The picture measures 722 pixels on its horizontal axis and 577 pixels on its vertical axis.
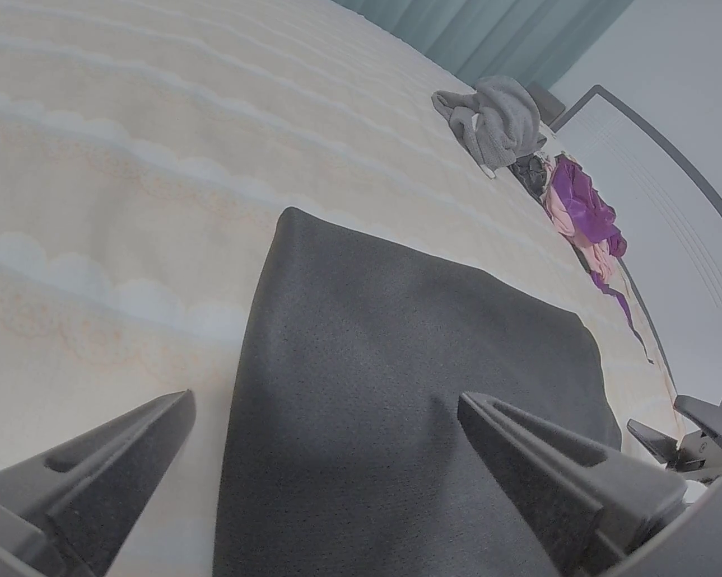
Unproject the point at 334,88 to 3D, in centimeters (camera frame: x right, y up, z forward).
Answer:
(-2.4, 21.1, 26.3)

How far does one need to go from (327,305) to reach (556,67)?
1.99 metres

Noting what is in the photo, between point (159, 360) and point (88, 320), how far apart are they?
29mm

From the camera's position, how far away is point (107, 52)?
0.390ft

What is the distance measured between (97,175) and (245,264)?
0.08 metres

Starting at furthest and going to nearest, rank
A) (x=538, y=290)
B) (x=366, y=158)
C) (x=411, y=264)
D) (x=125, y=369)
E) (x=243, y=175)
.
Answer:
(x=538, y=290) > (x=366, y=158) > (x=411, y=264) > (x=243, y=175) > (x=125, y=369)

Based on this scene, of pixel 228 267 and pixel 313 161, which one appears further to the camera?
pixel 313 161

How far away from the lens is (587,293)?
1.375 ft

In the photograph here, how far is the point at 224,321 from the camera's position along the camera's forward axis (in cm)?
10.3

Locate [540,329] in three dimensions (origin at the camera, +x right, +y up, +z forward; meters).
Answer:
(0.159, -0.039, 0.239)

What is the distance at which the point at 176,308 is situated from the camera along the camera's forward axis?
9.3 cm

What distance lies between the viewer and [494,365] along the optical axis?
0.603 feet

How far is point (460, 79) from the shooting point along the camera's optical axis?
1.32 m

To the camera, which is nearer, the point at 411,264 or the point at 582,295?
the point at 411,264

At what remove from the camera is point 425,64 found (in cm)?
77.7

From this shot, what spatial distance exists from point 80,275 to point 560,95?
76.03 inches

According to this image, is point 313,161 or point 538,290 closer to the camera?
point 313,161

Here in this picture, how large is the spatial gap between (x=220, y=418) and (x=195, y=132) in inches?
5.86

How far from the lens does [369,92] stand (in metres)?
0.31

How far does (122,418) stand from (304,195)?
13.8 cm

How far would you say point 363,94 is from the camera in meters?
0.29

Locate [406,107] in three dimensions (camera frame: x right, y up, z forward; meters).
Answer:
(0.068, 0.247, 0.354)

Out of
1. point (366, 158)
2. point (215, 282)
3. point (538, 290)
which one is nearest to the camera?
point (215, 282)
